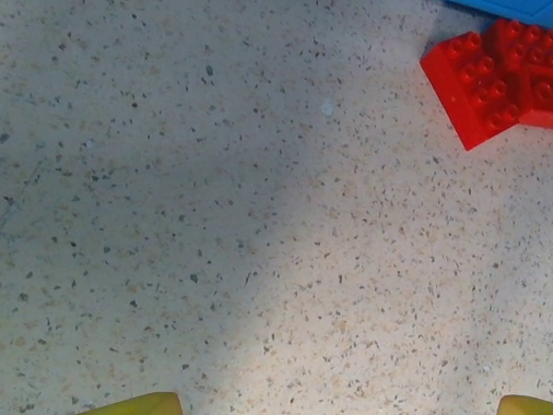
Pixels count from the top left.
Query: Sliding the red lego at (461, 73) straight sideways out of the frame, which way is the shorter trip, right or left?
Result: right
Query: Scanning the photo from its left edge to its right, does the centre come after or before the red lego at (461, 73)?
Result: before
